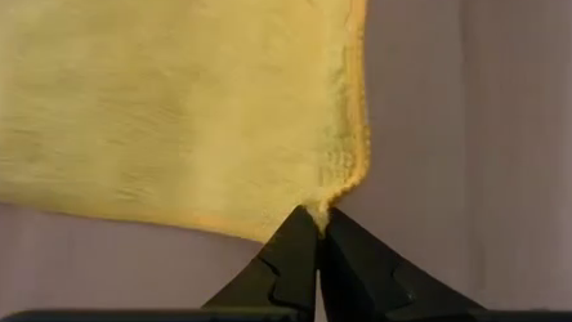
What is the depth value of the spot at pixel [210, 259] (cm)? A rough figure will do. Number only. Answer: 15
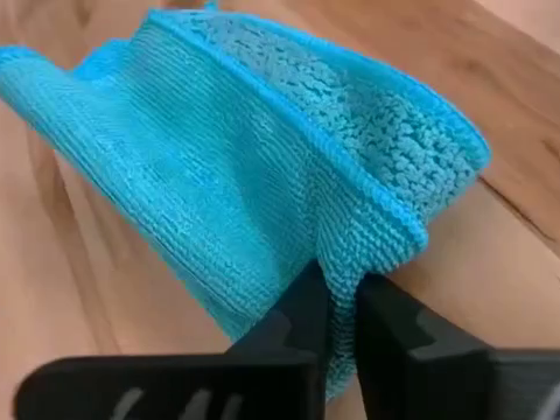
What is the depth value of the spot at pixel [454, 162] (cm)? A rough figure will do. Number only. Answer: 9
